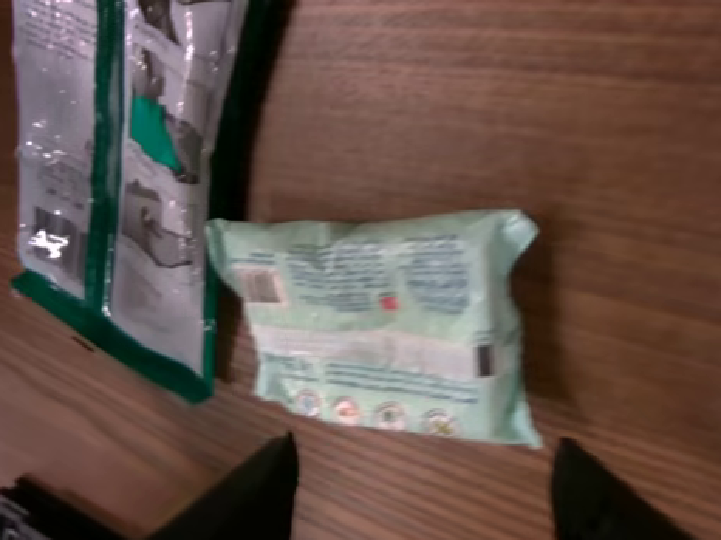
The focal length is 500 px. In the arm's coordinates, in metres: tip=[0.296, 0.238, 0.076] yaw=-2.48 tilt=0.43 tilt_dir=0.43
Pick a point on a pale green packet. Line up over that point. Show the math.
Pale green packet: pixel (382, 314)
Spot straight below the gripper: (516, 325)
Gap right in the picture ≈ -0.043 m
Gap up in the picture ≈ -0.001 m
Picture right, in the arm's axes = (cos(yaw), sin(yaw)) = (cos(-2.48), sin(-2.48)) = (-0.789, -0.614)
Picture up, in the arm's axes = (-sin(yaw), cos(yaw)) = (0.614, -0.789)
Move = gap right * picture right + gap up * picture up = -0.043 * (-0.789, -0.614) + (-0.001) * (0.614, -0.789) = (0.033, 0.027) m
Target = tip + move = (0.296, 0.238) + (0.033, 0.027) = (0.329, 0.265) m
Length of the move = sqrt(0.033^2 + 0.027^2) = 0.043 m
Already lined up (within 0.02 m)? 0.043 >= 0.02, so no
